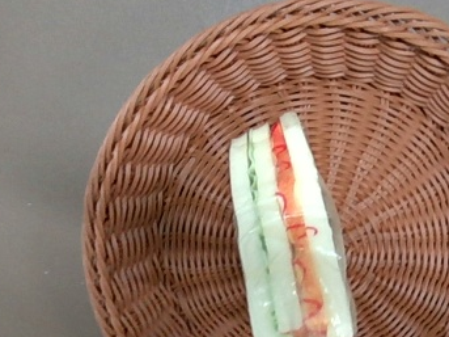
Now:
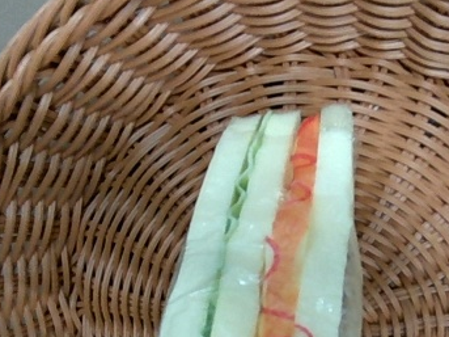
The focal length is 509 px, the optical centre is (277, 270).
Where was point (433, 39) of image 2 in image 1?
[325, 60]
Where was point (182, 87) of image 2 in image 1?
[195, 133]
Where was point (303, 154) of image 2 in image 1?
[278, 145]
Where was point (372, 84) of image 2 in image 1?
[302, 94]
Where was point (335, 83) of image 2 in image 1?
[281, 100]
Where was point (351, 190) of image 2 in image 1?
[310, 156]
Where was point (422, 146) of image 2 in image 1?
[342, 118]
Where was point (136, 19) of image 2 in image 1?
[166, 105]
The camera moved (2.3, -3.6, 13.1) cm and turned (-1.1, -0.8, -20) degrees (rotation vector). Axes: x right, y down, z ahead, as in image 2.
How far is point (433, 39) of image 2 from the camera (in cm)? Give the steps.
Same point in image 1: (325, 60)
Lens distortion: small
Without the rotation = (325, 60) rotated by (1.1, 0.8, 20) degrees = (404, 79)
Shift in y = 79 - 39 = 40 px
Pixels from centre = 79 - 270 = -191 px
Depth = (focal length × move down - pixels from centre × move ahead) / shift = (509 × (-3.6) - (-191) × 13.1) / 40 = (-1832.4 - (-2502.1)) / 40 = 669.7 / 40 = 16.7 cm
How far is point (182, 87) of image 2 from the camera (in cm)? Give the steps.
Same point in image 1: (195, 133)
Lens distortion: small
Without the rotation = (195, 133) rotated by (1.1, 0.8, 20) degrees = (255, 104)
Shift in x = 255 - 182 = 73 px
Pixels from centre = 255 - 277 = -22 px
Depth = (focal length × move right - pixels from centre × move ahead) / shift = (509 × 2.3 - (-22) × 13.1) / 73 = (1170.7 - (-288.2)) / 73 = 1458.9 / 73 = 20.0 cm
